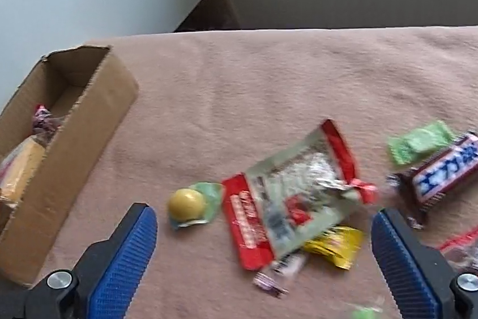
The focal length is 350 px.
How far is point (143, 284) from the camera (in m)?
0.227
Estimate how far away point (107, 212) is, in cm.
28.2
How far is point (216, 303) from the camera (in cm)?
20.4
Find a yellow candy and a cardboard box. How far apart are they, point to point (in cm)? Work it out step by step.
Yellow candy: pixel (188, 204), depth ≈ 24.5 cm
Cardboard box: pixel (55, 84), depth ≈ 41.7 cm
Offset across the image ≈ 25.2 cm
Depth offset = 41.7 - 24.5 = 17.2 cm
Straight-line distance = sqrt(offset across the image^2 + depth offset^2) = sqrt(25.2^2 + 17.2^2) = 30.5 cm
